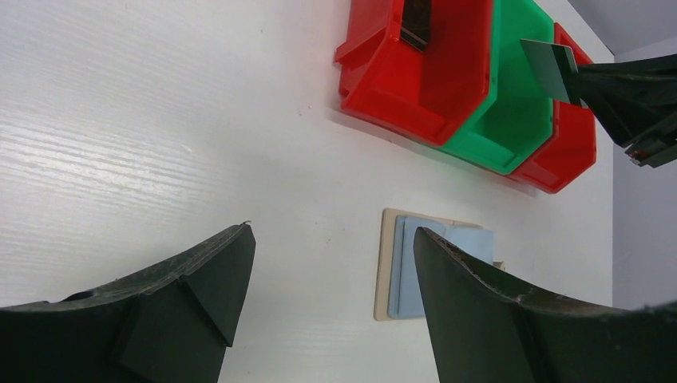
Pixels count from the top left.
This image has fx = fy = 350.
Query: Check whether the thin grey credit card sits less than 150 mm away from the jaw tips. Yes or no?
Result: No.
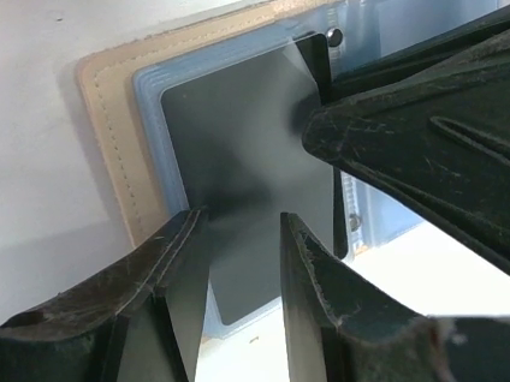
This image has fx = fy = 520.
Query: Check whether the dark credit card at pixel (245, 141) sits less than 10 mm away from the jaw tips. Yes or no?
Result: No.
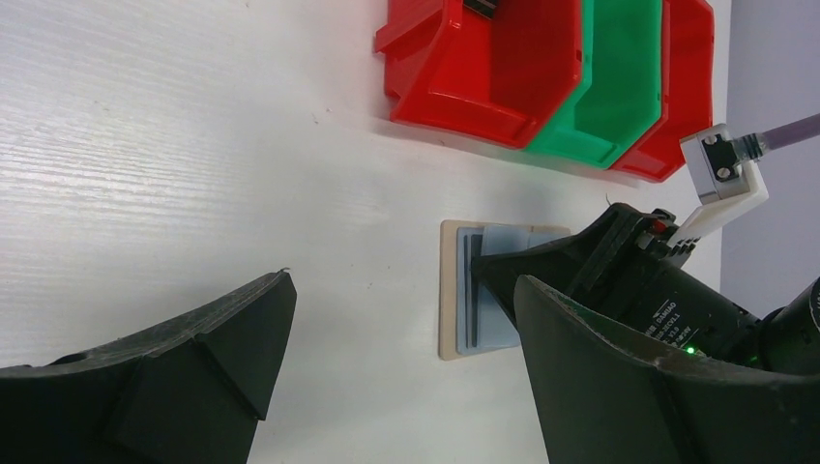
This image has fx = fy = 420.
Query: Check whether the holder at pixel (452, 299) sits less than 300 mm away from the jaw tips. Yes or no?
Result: Yes.
